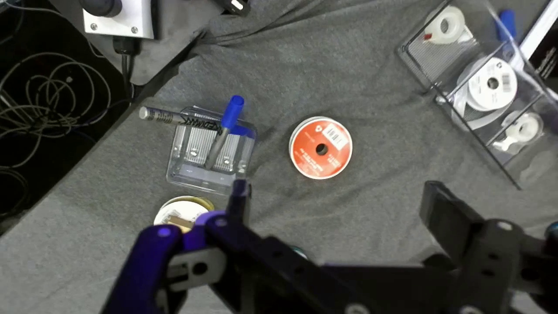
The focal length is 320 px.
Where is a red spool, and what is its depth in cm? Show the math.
Location: (320, 162)
Opposite edges: (288, 147), (352, 147)
Apparent size = 352 − 288 = 64 px
True size ≈ 10.6 cm
Depth = focal length × true size / apparent size = 320 × 10.6 / 64 = 53.0 cm
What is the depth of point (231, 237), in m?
0.106
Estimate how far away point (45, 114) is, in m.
1.117
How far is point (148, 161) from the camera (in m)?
0.506
